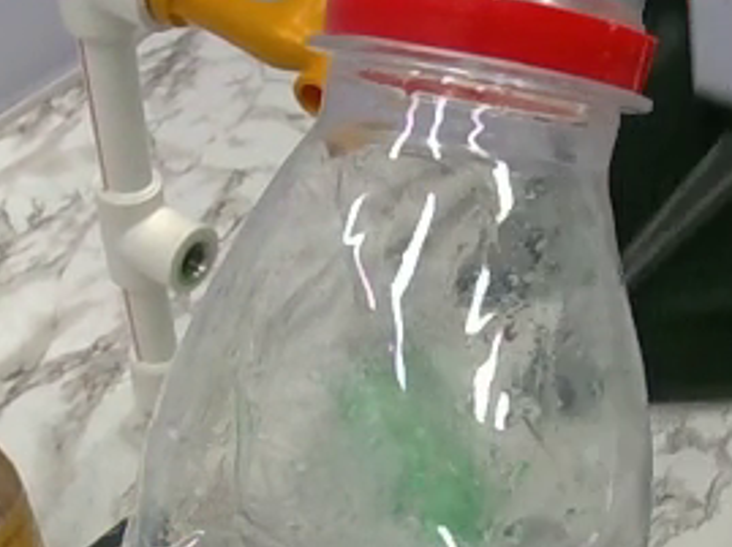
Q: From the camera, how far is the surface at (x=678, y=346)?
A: 24.1 cm
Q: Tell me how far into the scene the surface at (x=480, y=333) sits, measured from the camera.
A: 8.9 cm
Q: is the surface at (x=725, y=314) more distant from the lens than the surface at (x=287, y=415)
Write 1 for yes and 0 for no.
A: 1
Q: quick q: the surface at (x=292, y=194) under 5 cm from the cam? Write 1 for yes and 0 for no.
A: 0
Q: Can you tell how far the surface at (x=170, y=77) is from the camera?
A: 94.6 cm
